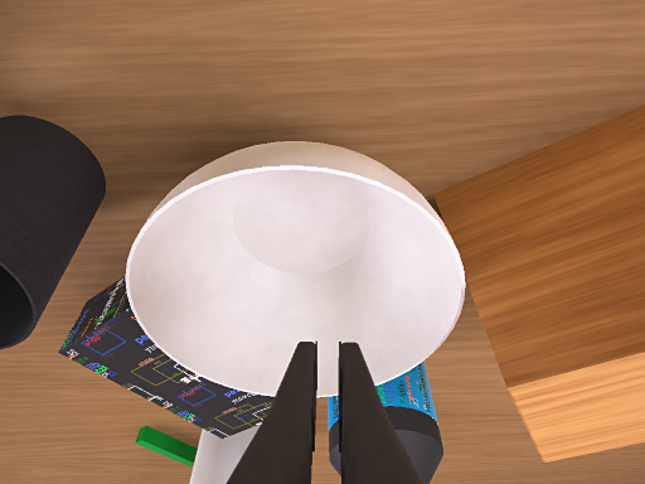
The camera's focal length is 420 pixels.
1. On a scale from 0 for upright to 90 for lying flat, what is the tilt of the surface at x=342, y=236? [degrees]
90 deg
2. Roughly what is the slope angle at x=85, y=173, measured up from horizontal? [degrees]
86 deg
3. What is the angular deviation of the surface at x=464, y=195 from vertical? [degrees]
0 deg
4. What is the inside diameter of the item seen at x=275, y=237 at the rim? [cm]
14.5 centimetres
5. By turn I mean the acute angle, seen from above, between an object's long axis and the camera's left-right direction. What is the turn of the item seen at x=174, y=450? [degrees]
52 deg
